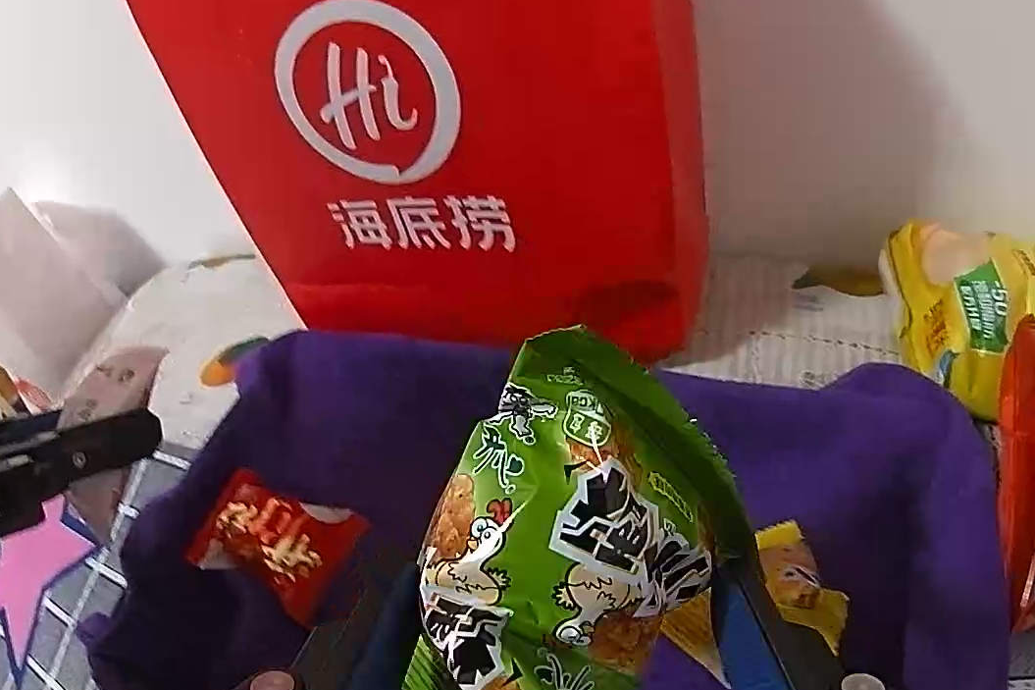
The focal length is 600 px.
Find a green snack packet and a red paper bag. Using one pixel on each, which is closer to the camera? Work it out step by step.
Green snack packet: at (586, 510), depth ≈ 9.1 cm
Red paper bag: at (417, 19), depth ≈ 16.8 cm
Depths: 9.1 < 16.8
Answer: green snack packet
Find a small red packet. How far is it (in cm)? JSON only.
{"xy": [286, 542], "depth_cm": 23.6}
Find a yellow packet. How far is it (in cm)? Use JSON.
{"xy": [961, 293], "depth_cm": 22.3}
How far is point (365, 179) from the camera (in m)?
0.235
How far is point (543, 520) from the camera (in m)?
0.091
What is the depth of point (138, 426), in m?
0.174
